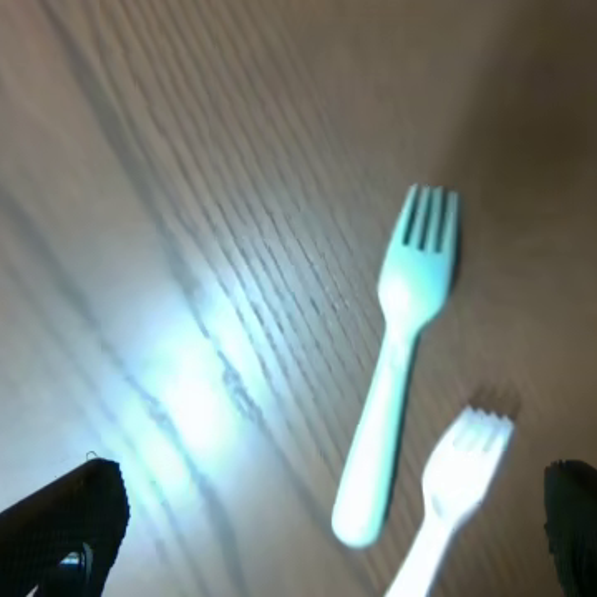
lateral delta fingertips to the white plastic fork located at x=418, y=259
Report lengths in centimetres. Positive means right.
3.6
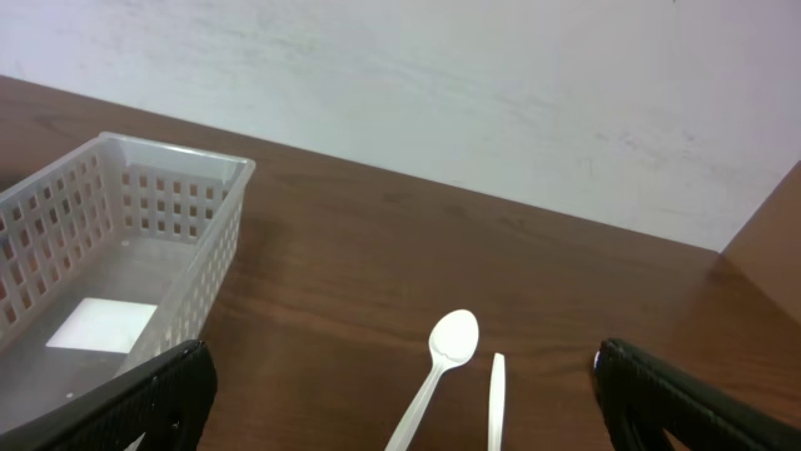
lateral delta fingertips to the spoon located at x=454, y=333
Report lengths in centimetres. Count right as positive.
4.8
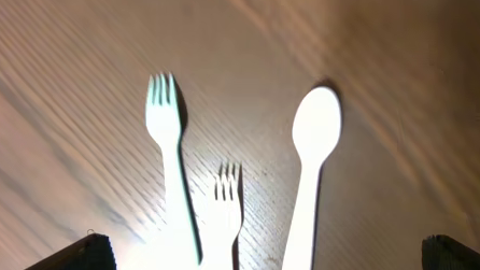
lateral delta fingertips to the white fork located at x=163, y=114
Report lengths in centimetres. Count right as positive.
-7.5
